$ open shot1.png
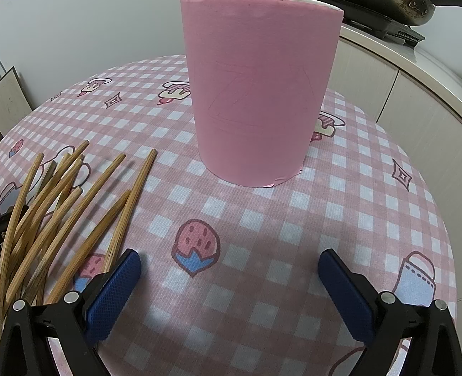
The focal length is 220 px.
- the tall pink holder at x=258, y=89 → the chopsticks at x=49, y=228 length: 14 cm
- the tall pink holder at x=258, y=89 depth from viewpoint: 8 cm
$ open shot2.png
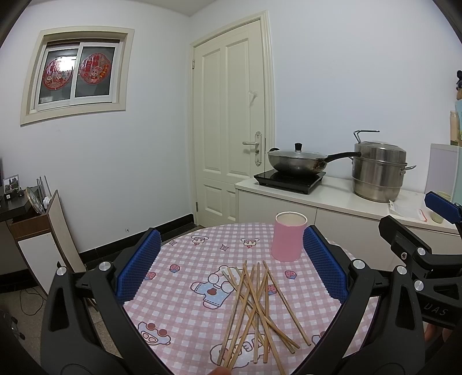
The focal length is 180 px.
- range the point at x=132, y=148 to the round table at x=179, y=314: 146 cm
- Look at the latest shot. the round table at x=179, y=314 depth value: 24 cm
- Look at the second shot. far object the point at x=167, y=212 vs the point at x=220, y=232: the point at x=167, y=212
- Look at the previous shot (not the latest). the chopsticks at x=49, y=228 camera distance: 10 cm
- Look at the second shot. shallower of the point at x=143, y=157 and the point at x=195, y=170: the point at x=143, y=157
